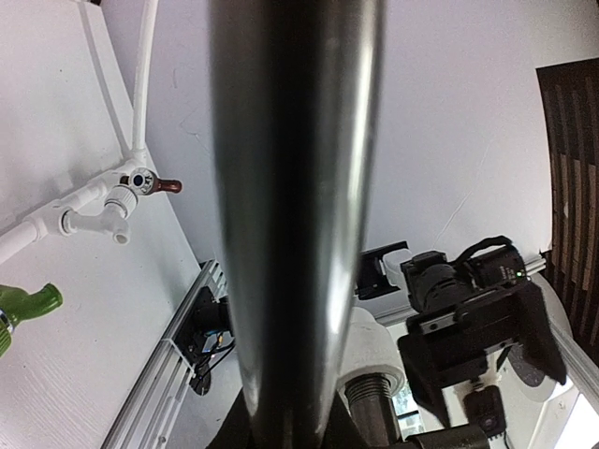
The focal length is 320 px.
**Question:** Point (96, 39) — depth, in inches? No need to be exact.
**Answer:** It's roughly 21 inches from the lens.

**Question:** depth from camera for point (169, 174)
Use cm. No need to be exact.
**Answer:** Depth: 71 centimetres.

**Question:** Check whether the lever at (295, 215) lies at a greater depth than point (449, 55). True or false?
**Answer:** false

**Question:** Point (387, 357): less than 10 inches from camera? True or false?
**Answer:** true

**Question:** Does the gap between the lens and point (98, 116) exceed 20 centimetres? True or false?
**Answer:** true

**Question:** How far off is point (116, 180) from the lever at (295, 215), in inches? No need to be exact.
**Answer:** Close to 20 inches.

